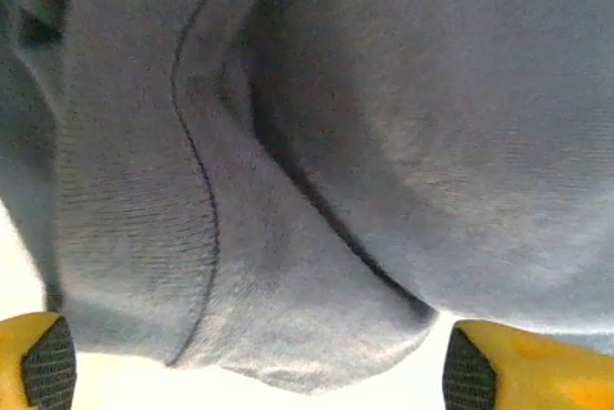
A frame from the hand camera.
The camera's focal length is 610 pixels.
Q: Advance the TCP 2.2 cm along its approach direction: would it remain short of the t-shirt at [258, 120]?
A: yes
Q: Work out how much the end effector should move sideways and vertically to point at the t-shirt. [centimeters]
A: 0.0 cm left; 2.4 cm up
